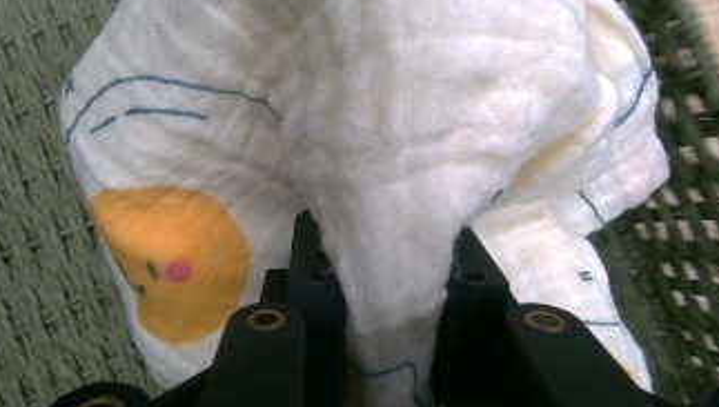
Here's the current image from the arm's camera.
What's the distance from my viewpoint to the spot at column 557, row 363? Write numbers in words. Answer: six centimetres
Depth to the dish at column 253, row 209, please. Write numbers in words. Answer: not in frame
Find the cloth and give the pixel. Answer: column 363, row 147
Say how far the spot at column 424, row 181 is from the spot at column 660, row 370. Write numbers in words. Answer: eighteen centimetres
